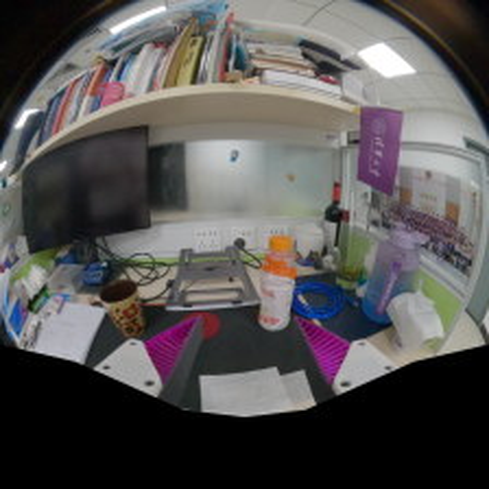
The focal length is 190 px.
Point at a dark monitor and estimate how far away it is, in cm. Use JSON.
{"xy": [92, 186], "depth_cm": 39.7}
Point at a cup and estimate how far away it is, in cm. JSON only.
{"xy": [116, 293], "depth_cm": 32.9}
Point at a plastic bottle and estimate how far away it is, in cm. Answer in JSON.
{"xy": [278, 276], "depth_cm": 30.0}
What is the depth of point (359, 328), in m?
0.327
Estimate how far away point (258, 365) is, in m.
0.278
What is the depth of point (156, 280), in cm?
53.1
